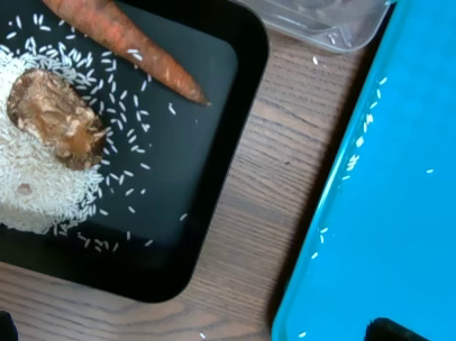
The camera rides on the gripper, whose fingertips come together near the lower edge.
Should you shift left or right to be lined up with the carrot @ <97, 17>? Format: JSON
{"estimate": "left"}
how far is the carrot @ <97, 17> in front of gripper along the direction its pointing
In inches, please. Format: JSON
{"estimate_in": 6.7}
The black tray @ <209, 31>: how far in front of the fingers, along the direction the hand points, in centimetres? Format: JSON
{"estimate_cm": 19.3}
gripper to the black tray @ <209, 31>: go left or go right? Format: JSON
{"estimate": "right"}
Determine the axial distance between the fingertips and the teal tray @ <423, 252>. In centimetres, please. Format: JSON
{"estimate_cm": 16.5}
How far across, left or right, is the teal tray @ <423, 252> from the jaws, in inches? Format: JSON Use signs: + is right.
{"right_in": 7.1}
